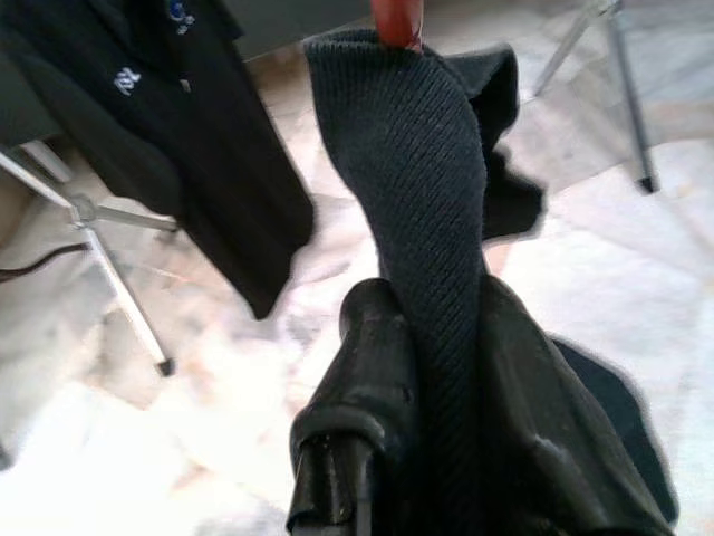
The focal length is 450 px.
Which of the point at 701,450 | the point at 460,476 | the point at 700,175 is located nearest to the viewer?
the point at 460,476

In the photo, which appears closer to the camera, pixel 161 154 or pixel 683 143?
pixel 161 154

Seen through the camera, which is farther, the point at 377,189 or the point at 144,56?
the point at 144,56

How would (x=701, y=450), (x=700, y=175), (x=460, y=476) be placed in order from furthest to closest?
(x=700, y=175) > (x=701, y=450) > (x=460, y=476)

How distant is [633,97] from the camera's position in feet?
2.799

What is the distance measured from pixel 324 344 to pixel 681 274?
67.7 centimetres

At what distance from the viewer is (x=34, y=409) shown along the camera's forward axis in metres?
1.017

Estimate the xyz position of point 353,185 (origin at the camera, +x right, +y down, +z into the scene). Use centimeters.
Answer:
(-0.1, -1.4, 8.4)

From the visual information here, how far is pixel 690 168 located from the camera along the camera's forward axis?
923mm

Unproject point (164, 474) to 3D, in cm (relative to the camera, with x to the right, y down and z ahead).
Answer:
(-36.2, 39.5, 83.9)

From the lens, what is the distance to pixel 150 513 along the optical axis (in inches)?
31.62

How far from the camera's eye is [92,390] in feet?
3.295

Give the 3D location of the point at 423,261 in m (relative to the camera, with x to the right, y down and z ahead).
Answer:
(0.011, 0.000, 0.072)

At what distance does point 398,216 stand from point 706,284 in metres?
0.941

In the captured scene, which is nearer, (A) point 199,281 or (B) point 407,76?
(B) point 407,76

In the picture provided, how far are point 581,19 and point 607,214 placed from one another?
39.2 centimetres

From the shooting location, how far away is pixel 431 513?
0.063 meters

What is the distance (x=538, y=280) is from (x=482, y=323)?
2.842ft

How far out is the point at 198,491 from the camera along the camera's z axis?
80.3 centimetres

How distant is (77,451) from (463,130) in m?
1.108

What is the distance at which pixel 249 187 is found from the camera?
0.866m

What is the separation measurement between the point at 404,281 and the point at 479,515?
3.5 cm

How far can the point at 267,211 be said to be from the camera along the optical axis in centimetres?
92.8
